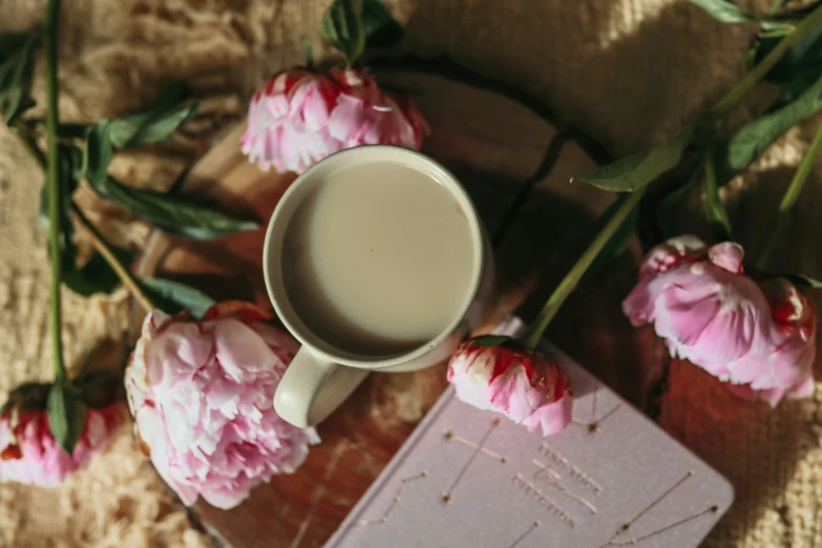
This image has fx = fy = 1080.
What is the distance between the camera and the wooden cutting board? 49.6 centimetres
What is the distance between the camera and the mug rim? 43.4 centimetres
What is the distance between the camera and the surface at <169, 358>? 44.9 centimetres
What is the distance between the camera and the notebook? 48.8 centimetres
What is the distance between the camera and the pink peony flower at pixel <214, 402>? 45.2 centimetres
